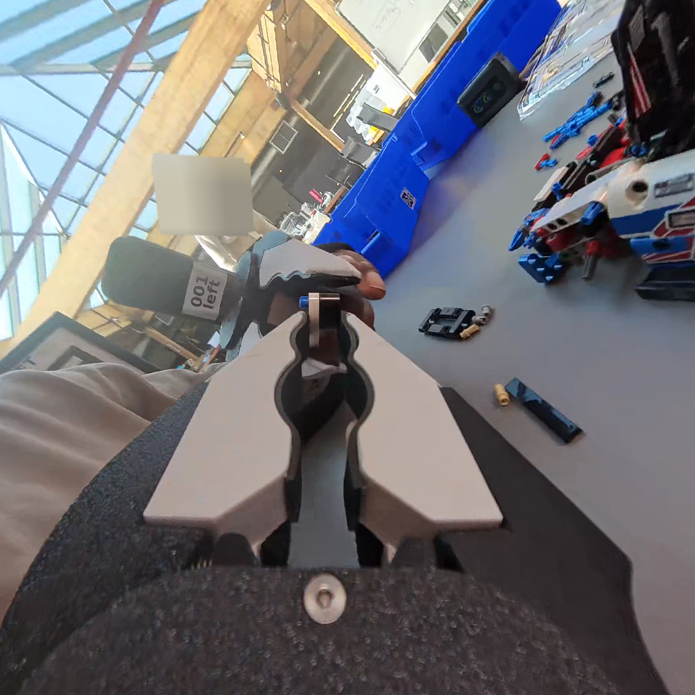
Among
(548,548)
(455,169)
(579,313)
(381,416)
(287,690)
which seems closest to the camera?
(287,690)

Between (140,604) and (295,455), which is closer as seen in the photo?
(140,604)

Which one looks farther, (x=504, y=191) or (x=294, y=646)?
(x=504, y=191)

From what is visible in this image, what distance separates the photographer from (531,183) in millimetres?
320

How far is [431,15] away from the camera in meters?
2.509

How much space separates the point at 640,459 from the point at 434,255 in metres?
0.319

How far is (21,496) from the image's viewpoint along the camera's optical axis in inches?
8.30

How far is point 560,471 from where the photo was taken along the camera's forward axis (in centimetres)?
14.6

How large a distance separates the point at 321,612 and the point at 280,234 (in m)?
0.199

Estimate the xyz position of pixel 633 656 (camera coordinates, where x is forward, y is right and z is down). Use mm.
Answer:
(50, 38, 41)

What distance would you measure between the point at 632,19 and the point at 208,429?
17.9 centimetres

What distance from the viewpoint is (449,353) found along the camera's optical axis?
0.262 meters

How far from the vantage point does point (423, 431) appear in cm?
8.2

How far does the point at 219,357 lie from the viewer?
15.463ft

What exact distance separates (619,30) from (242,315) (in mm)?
213

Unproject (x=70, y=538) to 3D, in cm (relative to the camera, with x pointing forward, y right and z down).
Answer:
(5.7, -4.7, 3.2)

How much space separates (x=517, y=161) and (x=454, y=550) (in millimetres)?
418

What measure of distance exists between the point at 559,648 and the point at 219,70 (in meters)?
6.101

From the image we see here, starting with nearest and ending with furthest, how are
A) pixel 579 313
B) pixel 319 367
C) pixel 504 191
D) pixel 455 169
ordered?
pixel 319 367, pixel 579 313, pixel 504 191, pixel 455 169

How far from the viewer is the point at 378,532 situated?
75 millimetres

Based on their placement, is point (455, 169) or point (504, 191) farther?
point (455, 169)

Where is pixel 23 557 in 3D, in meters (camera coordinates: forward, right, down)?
(0.183, -0.177, 0.115)

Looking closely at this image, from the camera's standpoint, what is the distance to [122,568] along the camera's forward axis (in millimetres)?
54
